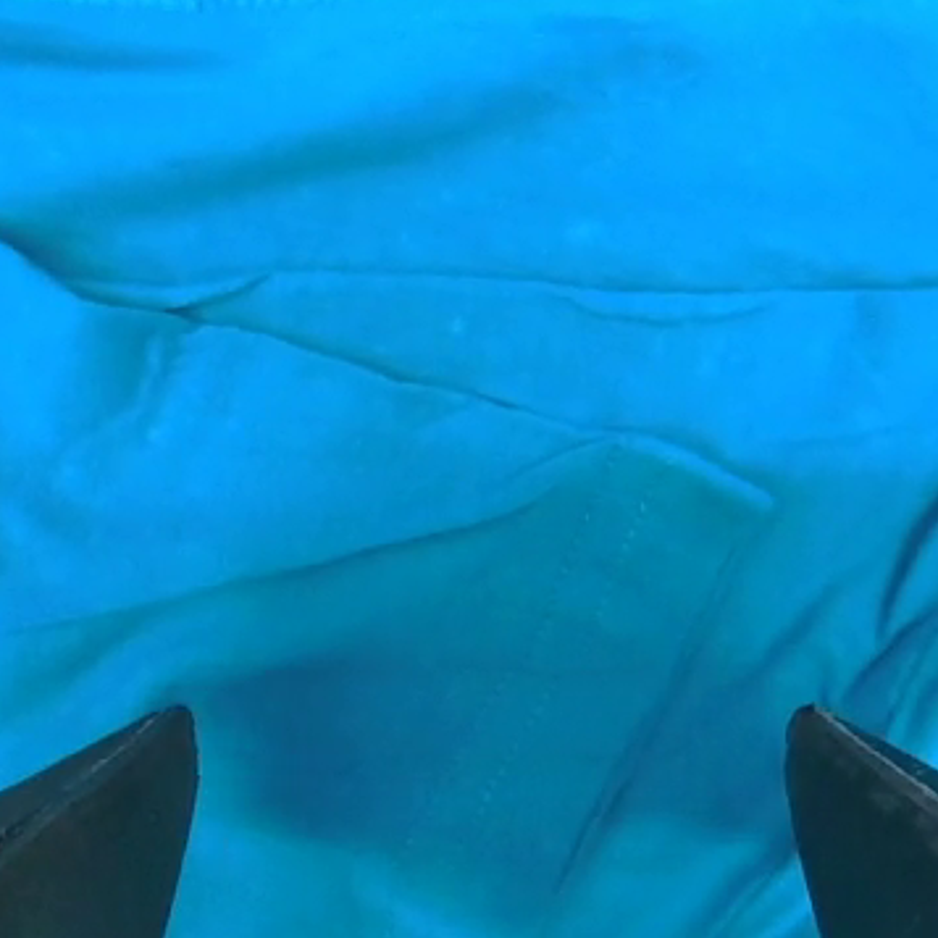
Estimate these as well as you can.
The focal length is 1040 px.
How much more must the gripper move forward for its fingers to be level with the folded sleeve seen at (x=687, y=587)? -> about 1.0 in
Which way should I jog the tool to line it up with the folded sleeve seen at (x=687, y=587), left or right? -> right
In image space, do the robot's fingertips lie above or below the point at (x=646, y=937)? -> above
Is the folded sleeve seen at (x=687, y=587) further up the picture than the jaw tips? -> yes
